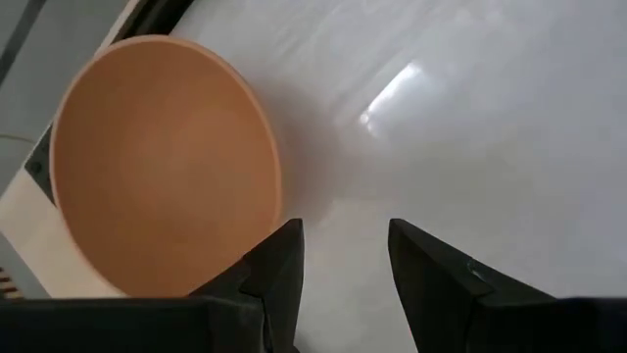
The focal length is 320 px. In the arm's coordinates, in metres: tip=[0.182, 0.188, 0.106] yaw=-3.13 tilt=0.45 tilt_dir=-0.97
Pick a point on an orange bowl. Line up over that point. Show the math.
Orange bowl: at (167, 173)
Where the gripper would land: (375, 210)
Gap right in the picture ≈ -0.158 m
Gap up in the picture ≈ 0.028 m
Picture right, in the arm's axes = (cos(yaw), sin(yaw)) = (cos(-3.13), sin(-3.13)) = (-1.000, -0.012)
Picture up, in the arm's axes = (-sin(yaw), cos(yaw)) = (0.012, -1.000)
Move = gap right * picture right + gap up * picture up = -0.158 * (-1.000, -0.012) + 0.028 * (0.012, -1.000) = (0.158, -0.026) m
New position = tip + move = (0.182, 0.188) + (0.158, -0.026) = (0.340, 0.162) m
Length of the move = sqrt(0.158^2 + (-0.026)^2) = 0.160 m
Lined up before moving (within 0.02 m)? 0.160 >= 0.02, so no
